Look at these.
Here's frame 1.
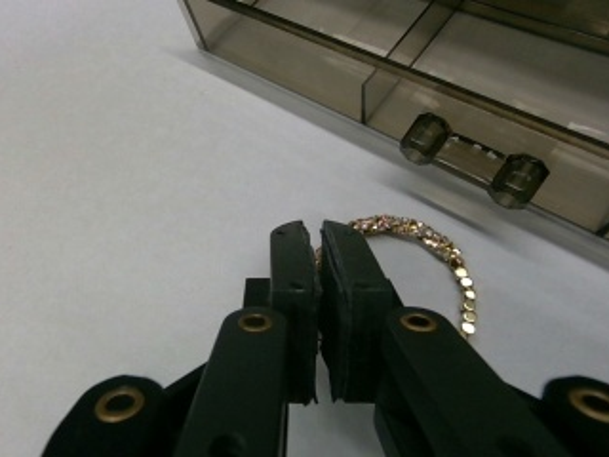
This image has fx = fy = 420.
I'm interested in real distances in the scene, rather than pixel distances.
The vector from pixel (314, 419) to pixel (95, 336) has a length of 7 centimeters.
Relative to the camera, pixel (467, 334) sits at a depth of 10 centimeters.
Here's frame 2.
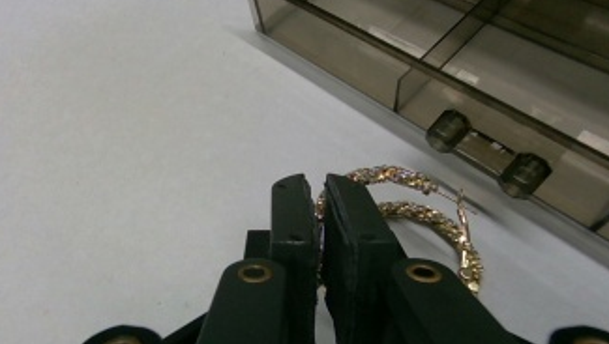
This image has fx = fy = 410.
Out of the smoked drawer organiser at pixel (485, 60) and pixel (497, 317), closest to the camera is pixel (497, 317).
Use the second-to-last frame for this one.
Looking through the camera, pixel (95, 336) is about 11 centimeters away.
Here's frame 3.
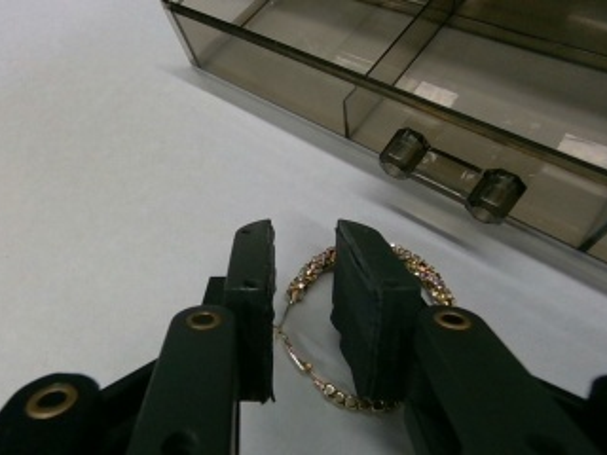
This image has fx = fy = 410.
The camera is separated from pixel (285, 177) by 13 centimeters.
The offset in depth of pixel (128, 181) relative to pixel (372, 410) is 4 centimeters.
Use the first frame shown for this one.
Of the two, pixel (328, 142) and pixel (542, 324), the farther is pixel (328, 142).
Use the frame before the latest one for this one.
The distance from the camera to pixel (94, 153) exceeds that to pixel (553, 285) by 4 centimeters.
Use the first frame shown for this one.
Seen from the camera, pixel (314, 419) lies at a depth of 10 centimeters.
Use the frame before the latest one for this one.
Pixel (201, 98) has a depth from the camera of 17 centimeters.
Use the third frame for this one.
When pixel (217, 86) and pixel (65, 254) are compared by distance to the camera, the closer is pixel (65, 254).
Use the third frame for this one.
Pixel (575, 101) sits 13 centimeters from the camera.
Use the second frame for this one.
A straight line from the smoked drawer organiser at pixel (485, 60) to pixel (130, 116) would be 15 centimeters long.
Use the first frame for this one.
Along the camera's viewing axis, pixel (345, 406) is 10 centimeters out.
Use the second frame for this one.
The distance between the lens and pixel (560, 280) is 12 centimeters.
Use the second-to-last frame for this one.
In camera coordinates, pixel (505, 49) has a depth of 17 centimeters.
